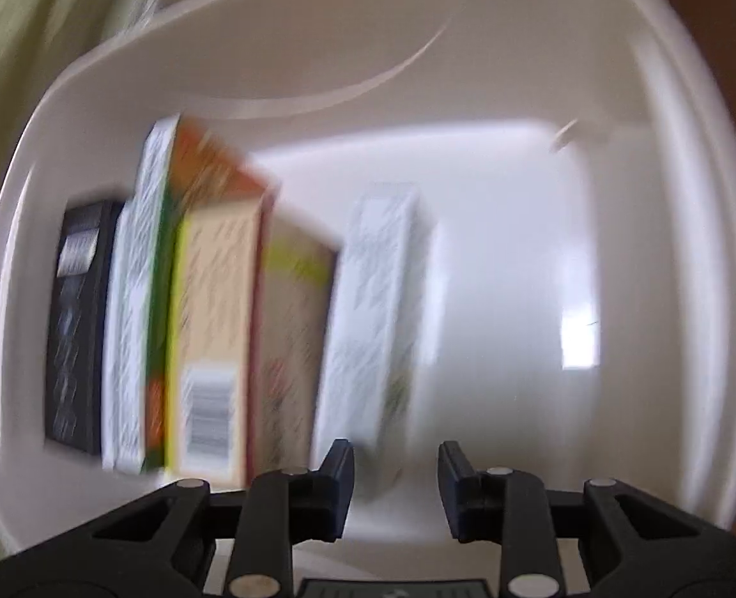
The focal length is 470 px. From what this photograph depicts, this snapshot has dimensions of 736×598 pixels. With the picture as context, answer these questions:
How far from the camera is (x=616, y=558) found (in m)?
0.058

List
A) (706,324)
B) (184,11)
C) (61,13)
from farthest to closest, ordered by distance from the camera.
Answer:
1. (61,13)
2. (184,11)
3. (706,324)

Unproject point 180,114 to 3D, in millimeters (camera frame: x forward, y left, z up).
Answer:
(226, 99, 98)

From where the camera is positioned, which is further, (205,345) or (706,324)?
(205,345)

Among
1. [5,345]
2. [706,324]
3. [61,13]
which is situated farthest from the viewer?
[61,13]

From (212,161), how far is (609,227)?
175 millimetres

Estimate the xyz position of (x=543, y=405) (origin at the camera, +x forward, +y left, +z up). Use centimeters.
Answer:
(19.0, -7.4, -4.5)

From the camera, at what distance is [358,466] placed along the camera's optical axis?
174mm

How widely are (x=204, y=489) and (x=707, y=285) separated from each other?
11.7 cm

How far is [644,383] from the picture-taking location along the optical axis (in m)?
0.166

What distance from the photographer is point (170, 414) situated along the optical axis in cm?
16.5

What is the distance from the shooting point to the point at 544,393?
19.1 cm

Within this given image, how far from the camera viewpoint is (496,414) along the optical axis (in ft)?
0.645

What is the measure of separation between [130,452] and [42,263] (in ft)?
0.384

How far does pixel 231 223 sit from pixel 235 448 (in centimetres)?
8.2

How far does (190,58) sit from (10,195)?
11.5cm

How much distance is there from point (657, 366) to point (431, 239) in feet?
0.381

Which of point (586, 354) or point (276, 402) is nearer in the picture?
point (276, 402)

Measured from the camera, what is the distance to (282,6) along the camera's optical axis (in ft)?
0.532

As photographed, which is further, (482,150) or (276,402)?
(482,150)

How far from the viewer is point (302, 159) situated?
0.256 m

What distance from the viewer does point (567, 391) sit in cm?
18.8

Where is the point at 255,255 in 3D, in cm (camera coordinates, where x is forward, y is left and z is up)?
(16.7, 4.0, 1.6)
